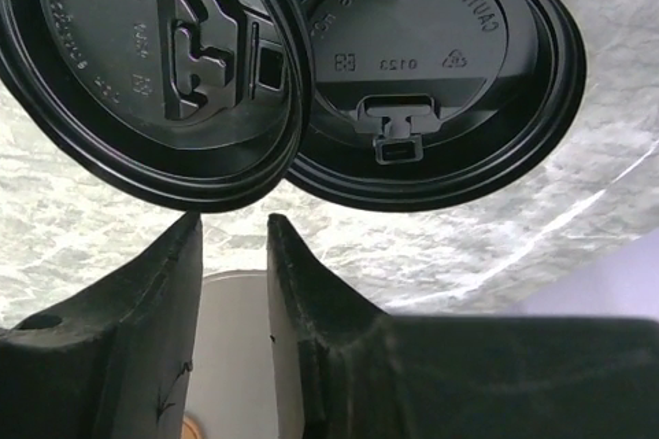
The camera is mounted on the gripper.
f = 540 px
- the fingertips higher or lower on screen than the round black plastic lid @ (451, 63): lower
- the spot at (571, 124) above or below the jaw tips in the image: above
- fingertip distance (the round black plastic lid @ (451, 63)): 7.7cm
